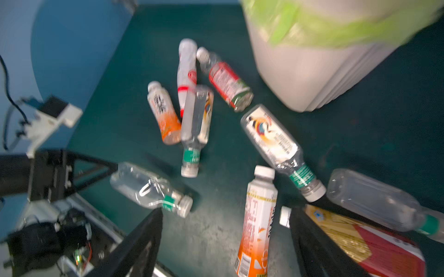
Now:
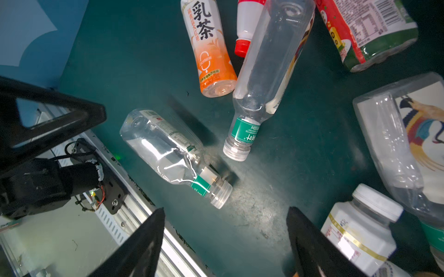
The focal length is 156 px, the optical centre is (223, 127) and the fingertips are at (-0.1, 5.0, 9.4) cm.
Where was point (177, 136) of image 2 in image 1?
[151, 172]
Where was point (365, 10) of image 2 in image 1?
[227, 86]
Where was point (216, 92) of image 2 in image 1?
[173, 140]
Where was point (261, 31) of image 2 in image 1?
[189, 102]
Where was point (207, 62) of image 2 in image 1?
[164, 123]
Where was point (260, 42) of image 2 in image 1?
[192, 108]
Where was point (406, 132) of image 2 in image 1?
[256, 130]
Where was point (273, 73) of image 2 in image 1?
[196, 120]
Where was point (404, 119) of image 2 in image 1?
[252, 125]
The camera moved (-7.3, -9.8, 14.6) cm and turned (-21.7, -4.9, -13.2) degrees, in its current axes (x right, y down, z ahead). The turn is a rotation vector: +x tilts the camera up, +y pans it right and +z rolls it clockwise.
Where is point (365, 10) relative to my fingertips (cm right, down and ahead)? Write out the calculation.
In image 1: (227, 86)
Lens distortion: small
Without the rotation = (227, 86) rotated by (21.7, 4.9, 13.2) degrees = (262, 16)
Disparity in x = 262 - 365 = -103 px
Pixels from centre = 262 - 223 = 39 px
Depth = (focal length · move right - pixels from centre · move ahead) / disparity = (156 · (-7.3) - 39 · 14.6) / (-103) = (-1138.8 - 569.4) / (-103) = -1708.2 / (-103) = 16.6 cm
Right of the camera ≈ 15.2 cm
Down from the camera ≈ -11.7 cm
Offset = (right, down, depth) - fingertips = (15.2, -11.7, 16.6) - (-0.1, 5.0, 9.4) = (15.3, -16.7, 7.2) cm
If I closed now, would that point be between the fingertips? no
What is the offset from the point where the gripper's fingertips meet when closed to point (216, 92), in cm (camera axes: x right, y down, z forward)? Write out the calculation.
In image 1: (173, 140)
Lens distortion: small
Without the rotation = (173, 140) rotated by (21.7, 4.9, 13.2) degrees = (190, 70)
Disparity in x = 190 - 216 = -26 px
Pixels from centre = 190 - 223 = -33 px
Depth = (focal length · move right - pixels from centre · move ahead) / disparity = (156 · (-7.3) - (-33) · 14.6) / (-26) = (-1138.8 - (-481.8)) / (-26) = -657 / (-26) = 25.3 cm
Right of the camera ≈ -1.2 cm
Down from the camera ≈ -5.4 cm
Offset = (right, down, depth) - fingertips = (-1.2, -5.4, 25.3) - (-0.1, 5.0, 9.4) = (-1.1, -10.4, 15.9) cm
If I closed now, would that point be between the fingertips? no
